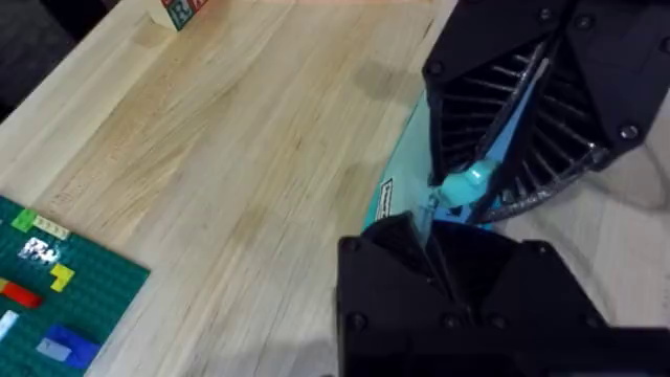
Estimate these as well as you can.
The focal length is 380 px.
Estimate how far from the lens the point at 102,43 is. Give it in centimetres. 38.5 cm
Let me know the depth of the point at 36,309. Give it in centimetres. 26.8 cm
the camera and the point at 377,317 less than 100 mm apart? nope
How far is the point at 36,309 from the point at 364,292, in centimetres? 26.2 cm
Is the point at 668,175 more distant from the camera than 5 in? yep
